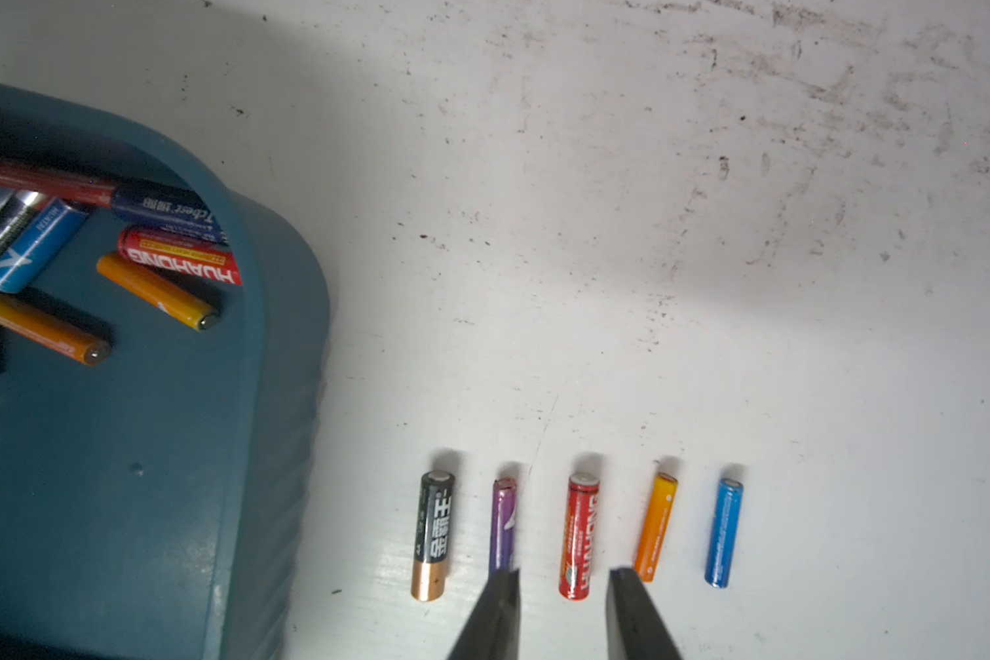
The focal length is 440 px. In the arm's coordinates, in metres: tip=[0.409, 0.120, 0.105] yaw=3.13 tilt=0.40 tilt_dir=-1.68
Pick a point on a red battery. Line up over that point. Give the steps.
Red battery: pixel (584, 484)
Where the gripper would land: (544, 452)
Offset right in the picture ≈ 0.016 m
Offset up in the picture ≈ -0.009 m
Picture right, in the arm's axes = (cos(yaw), sin(yaw)) = (cos(3.13), sin(3.13)) = (-1.000, 0.012)
Picture up, in the arm's axes = (-sin(yaw), cos(yaw)) = (-0.012, -1.000)
Move = offset right × picture right + offset up × picture up = 0.016 × (-1.000, 0.012) + (-0.009) × (-0.012, -1.000) = (-0.016, 0.009) m
Goal = tip + move = (0.409, 0.120) + (-0.016, 0.009) = (0.393, 0.129) m
Distance to move = √((-0.016)² + 0.009²) = 0.018 m
Lined up to begin with (within 0.02 m)? 0.018 < 0.02, so yes
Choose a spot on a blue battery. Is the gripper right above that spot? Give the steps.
Blue battery: pixel (728, 487)
Where the gripper would land: (544, 452)
Offset right in the picture ≈ 0.078 m
Offset up in the picture ≈ -0.012 m
Picture right, in the arm's axes = (cos(yaw), sin(yaw)) = (cos(3.13), sin(3.13)) = (-1.000, 0.012)
Picture up, in the arm's axes = (-sin(yaw), cos(yaw)) = (-0.012, -1.000)
Move = offset right × picture right + offset up × picture up = 0.078 × (-1.000, 0.012) + (-0.012) × (-0.012, -1.000) = (-0.078, 0.013) m
Goal = tip + move = (0.409, 0.120) + (-0.078, 0.013) = (0.331, 0.133) m
Distance to move = √((-0.078)² + 0.013²) = 0.079 m
Lined up (within 0.02 m)? 0.079 ≥ 0.02, so no
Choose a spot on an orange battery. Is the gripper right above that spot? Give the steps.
Orange battery: pixel (134, 276)
Where the gripper would land: (544, 452)
Offset right in the picture ≈ -0.159 m
Offset up in the picture ≈ 0.067 m
Picture right, in the arm's axes = (cos(yaw), sin(yaw)) = (cos(3.13), sin(3.13)) = (-1.000, 0.012)
Picture up, in the arm's axes = (-sin(yaw), cos(yaw)) = (-0.012, -1.000)
Move = offset right × picture right + offset up × picture up = -0.159 × (-1.000, 0.012) + 0.067 × (-0.012, -1.000) = (0.158, -0.069) m
Goal = tip + move = (0.409, 0.120) + (0.158, -0.069) = (0.567, 0.051) m
Distance to move = √(0.158² + (-0.069)²) = 0.172 m
Lined up (within 0.02 m)? 0.172 ≥ 0.02, so no
